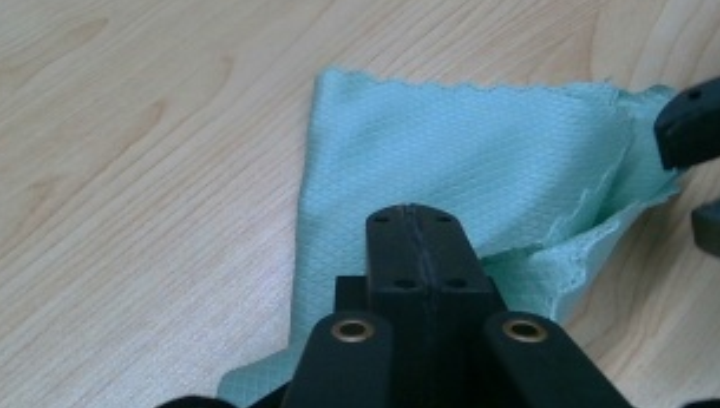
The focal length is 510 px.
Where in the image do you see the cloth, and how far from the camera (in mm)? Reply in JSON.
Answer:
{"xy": [470, 159], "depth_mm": 173}

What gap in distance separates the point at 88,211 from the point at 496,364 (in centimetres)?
15.1

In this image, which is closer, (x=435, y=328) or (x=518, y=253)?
(x=435, y=328)

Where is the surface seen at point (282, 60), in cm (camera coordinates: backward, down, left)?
(-20.5, -5.7, 3.1)

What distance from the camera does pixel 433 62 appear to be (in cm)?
20.5

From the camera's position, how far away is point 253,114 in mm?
191

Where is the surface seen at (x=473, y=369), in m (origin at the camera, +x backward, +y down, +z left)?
(-0.078, 0.025, -0.017)

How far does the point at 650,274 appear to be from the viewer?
15.8 centimetres

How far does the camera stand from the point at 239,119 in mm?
190

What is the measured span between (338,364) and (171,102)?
6.21 inches

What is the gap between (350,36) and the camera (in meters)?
0.213

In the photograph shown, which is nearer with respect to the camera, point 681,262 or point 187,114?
point 681,262

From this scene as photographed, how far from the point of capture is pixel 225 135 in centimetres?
18.6

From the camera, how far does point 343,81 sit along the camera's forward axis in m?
0.191

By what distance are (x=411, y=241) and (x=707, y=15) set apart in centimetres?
20.1

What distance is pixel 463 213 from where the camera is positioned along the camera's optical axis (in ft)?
0.531

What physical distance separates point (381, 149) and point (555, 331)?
0.371ft

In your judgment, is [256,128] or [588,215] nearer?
[588,215]
